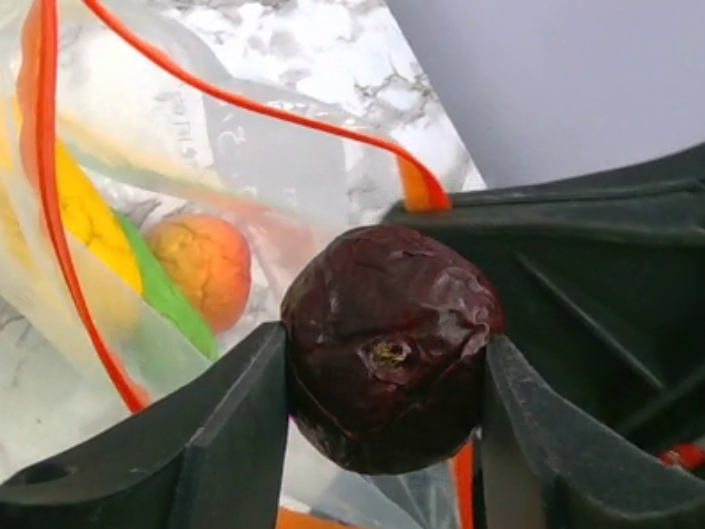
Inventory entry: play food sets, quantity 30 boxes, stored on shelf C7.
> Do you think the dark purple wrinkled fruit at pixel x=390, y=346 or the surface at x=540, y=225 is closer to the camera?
The dark purple wrinkled fruit at pixel x=390, y=346.
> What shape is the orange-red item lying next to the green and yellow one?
It is roughly round, like a ball.
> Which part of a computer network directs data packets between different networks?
A router
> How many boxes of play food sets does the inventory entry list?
The entry lists 30 boxes.
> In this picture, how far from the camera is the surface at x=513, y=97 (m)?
Approximately 0.627 m.
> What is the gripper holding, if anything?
It is holding a dark purple, wrinkled, round object that looks like a fruit or vegetable.
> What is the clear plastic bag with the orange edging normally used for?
Storing or carrying things
